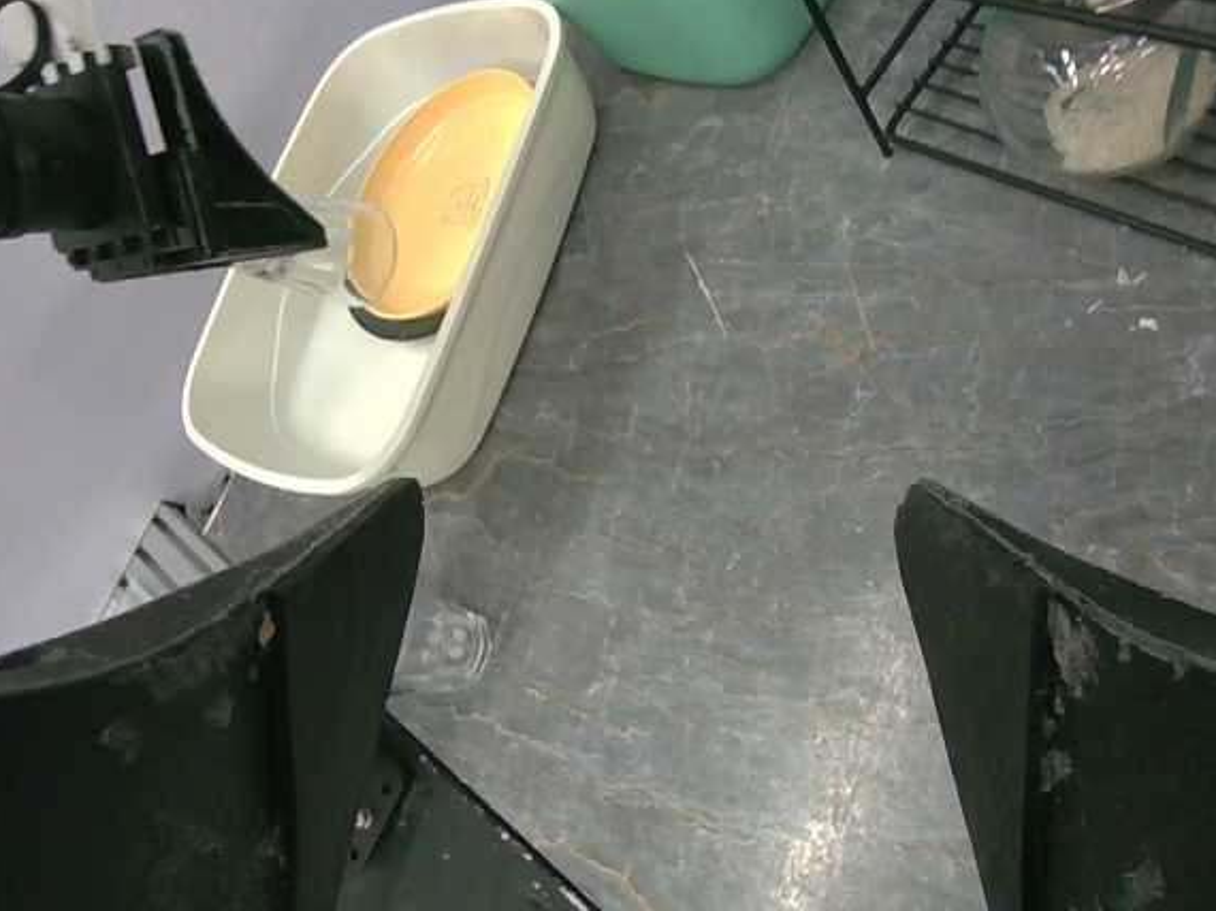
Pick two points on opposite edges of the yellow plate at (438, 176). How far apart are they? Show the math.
Real span ≈ 19.8 cm
Opposite edges: (377, 316), (478, 73)
Span in pixels = √((478 − 377)² + (316 − 73)²) = 263 px
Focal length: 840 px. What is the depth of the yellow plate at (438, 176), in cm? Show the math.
Distance from the camera = focal length × real span ÷ span in pixels = 840 × 19.8 ÷ 263 = 63.2 cm
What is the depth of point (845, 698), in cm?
37.4
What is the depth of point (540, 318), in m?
0.56
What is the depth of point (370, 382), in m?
0.63
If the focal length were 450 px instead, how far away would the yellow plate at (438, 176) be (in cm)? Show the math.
Distance from the camera = focal length × real span ÷ span in pixels = 450 × 19.8 ÷ 263 = 33.9 cm
